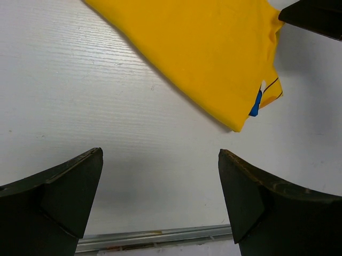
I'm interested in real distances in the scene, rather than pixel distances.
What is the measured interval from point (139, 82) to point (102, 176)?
13.0 cm

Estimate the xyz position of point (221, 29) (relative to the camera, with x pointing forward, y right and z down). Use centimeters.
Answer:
(26.2, 6.9, -12.7)

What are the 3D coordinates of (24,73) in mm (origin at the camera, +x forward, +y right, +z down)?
(229, -157, -63)

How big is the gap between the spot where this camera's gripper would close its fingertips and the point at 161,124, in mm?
132

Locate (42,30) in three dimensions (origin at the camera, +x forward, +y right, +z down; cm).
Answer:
(22.6, -13.7, -10.9)

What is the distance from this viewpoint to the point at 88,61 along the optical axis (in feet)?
0.800

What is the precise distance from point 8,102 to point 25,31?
0.080 m

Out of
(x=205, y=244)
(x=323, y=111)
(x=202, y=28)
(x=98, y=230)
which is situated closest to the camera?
(x=202, y=28)

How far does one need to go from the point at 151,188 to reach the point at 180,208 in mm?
57

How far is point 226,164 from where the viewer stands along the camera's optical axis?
0.128 metres

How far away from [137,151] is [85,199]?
15.8cm

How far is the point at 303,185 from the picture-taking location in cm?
36.7

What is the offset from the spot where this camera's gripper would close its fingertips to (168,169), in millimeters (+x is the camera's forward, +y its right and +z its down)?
(144, 8, 38)

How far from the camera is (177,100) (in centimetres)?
28.0

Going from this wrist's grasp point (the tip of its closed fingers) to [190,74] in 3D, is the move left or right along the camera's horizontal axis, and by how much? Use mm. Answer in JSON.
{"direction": "right", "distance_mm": 34}

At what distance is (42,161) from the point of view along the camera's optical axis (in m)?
0.249

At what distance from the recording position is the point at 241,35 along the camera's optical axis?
270mm

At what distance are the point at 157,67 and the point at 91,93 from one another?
0.284 feet

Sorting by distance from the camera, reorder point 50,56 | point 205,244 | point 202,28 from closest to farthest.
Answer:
point 50,56 < point 202,28 < point 205,244

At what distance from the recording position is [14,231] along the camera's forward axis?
6.7cm

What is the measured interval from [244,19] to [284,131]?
0.600ft

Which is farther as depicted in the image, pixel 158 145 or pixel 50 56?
pixel 158 145

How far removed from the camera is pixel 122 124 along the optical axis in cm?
26.6

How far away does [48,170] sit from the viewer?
0.100 m

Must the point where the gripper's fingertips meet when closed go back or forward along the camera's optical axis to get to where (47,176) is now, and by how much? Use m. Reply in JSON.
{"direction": "back", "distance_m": 0.056}
